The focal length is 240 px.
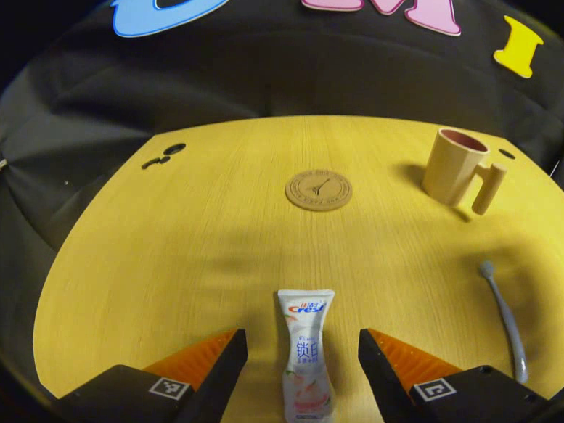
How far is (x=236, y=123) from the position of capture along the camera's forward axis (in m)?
0.533

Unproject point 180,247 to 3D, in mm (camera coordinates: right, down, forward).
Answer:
(-120, 45, 252)

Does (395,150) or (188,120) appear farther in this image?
(188,120)

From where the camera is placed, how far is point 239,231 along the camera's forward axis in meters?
0.265

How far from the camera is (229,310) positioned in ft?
0.623

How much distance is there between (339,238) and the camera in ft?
0.810

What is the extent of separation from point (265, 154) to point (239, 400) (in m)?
0.397

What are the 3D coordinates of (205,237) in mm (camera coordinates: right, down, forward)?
(-90, 33, 261)

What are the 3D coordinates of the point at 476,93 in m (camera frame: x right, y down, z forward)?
(0.474, -0.368, 0.360)

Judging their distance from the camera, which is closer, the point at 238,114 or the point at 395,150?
the point at 395,150

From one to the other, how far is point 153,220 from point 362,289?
0.284 m

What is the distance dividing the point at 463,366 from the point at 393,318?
0.097m

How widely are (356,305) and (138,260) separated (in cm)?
25.3

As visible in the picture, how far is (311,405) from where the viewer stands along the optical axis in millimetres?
110

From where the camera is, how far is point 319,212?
28.1 cm

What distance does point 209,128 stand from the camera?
1.731ft

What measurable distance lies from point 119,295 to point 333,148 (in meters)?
0.419

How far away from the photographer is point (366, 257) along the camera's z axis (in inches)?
8.82

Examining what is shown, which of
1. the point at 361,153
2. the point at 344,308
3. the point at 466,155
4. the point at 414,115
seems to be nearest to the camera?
the point at 344,308

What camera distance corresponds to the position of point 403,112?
0.469m

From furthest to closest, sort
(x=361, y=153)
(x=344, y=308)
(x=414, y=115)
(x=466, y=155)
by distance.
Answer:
(x=414, y=115) → (x=361, y=153) → (x=466, y=155) → (x=344, y=308)

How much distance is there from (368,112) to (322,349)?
0.562m
